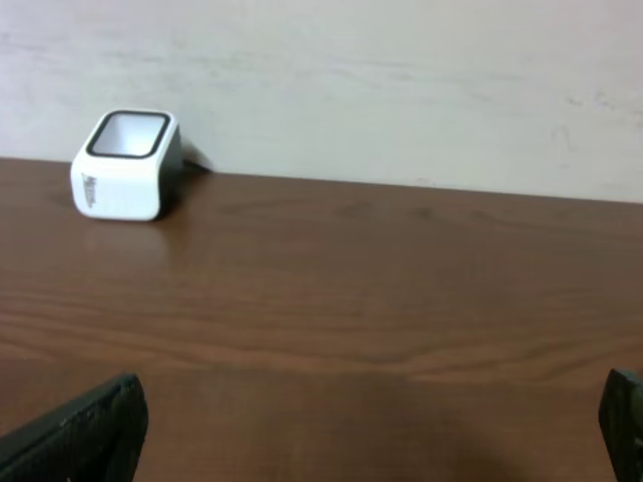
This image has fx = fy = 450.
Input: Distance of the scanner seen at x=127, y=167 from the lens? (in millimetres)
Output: 458 mm
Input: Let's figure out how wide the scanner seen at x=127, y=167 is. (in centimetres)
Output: 11.5 cm
